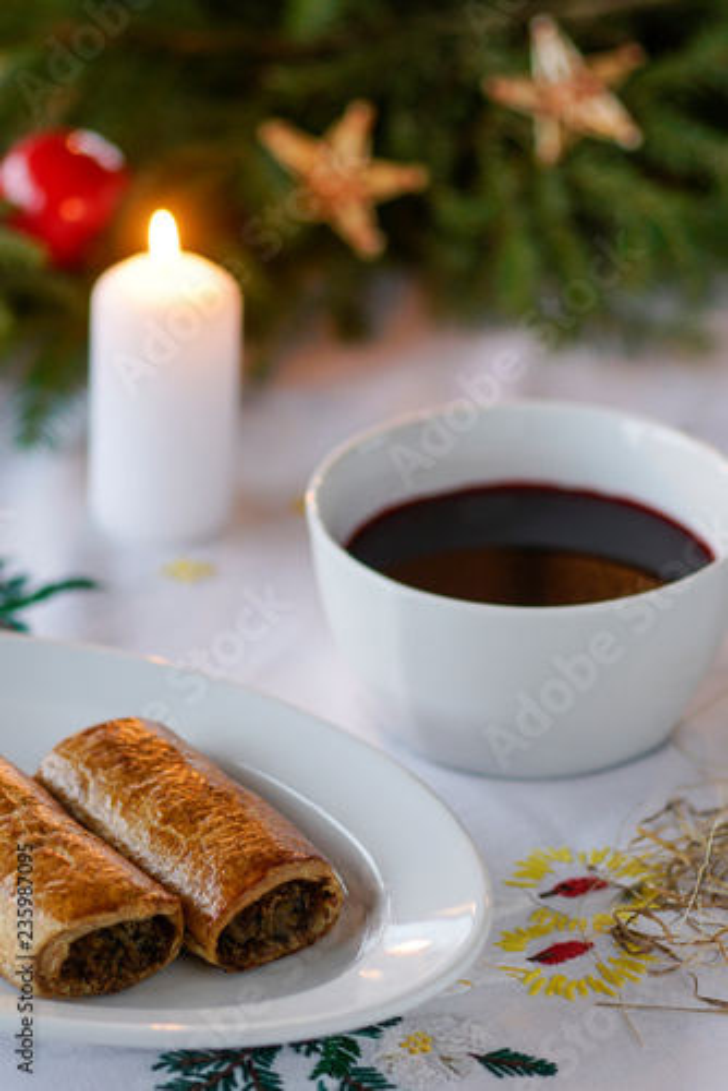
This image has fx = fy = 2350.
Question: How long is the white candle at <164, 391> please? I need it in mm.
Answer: Estimated 103 mm.

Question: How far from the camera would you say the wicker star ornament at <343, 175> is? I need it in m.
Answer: About 0.844 m from the camera.

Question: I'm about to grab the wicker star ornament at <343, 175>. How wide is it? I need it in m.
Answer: The wicker star ornament at <343, 175>: about 0.059 m.

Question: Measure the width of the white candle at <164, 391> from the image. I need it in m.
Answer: Best guess: 0.047 m.

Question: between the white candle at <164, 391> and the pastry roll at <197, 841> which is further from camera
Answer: The farther one is the white candle.

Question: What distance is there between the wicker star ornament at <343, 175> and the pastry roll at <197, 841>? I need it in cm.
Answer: ~34.6 cm

